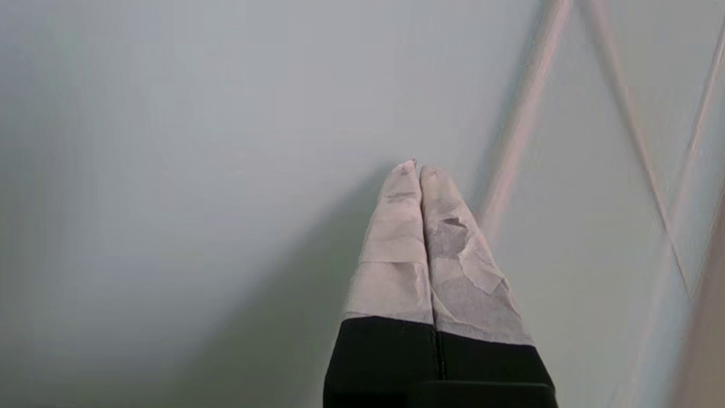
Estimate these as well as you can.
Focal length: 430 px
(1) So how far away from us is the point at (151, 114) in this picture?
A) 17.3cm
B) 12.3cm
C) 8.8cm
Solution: A)
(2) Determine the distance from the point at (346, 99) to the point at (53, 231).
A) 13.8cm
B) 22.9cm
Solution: A)
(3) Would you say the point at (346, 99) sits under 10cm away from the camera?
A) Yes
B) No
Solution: B)
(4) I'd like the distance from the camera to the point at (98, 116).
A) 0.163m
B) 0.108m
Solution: A)
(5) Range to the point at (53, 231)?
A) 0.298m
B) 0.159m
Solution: B)
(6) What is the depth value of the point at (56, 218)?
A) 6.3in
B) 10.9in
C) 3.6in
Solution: A)
